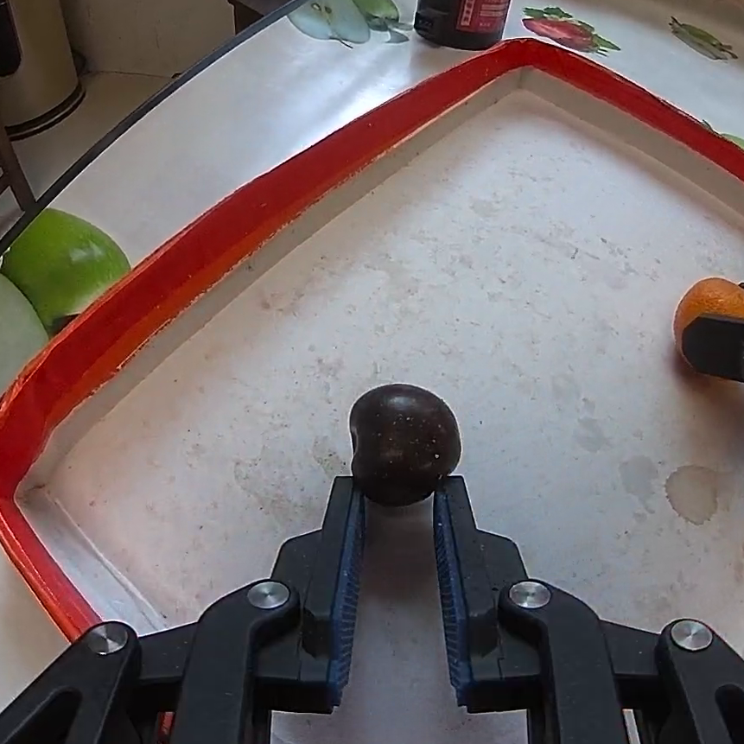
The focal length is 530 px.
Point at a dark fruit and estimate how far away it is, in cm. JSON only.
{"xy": [405, 437], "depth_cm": 11.4}
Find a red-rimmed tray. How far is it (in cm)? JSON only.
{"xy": [93, 359], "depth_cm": 12.5}
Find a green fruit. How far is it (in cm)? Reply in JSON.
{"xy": [60, 262], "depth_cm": 14.6}
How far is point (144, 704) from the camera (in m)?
0.062
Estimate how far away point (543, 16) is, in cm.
34.3
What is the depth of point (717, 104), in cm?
30.4
